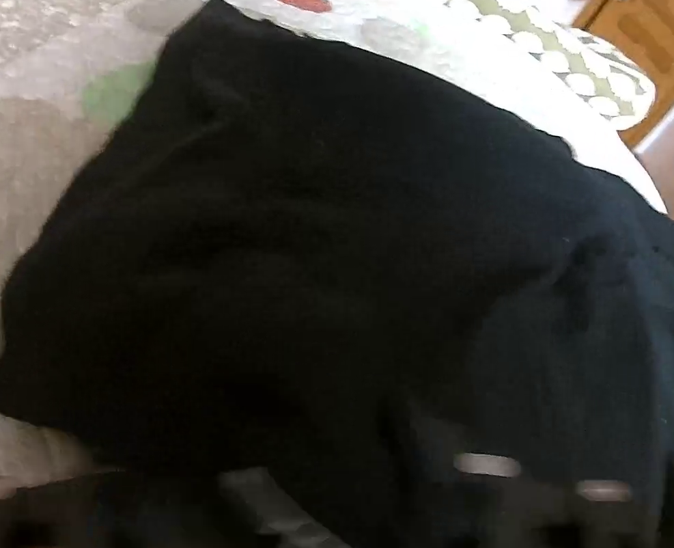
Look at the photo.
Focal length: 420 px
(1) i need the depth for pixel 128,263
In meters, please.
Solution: 0.109 meters
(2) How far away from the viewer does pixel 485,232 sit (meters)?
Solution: 0.170 meters
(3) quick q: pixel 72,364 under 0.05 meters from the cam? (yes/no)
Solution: no
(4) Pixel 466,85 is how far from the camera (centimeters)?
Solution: 31.9 centimeters
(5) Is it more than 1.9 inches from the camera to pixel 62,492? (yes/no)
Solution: yes
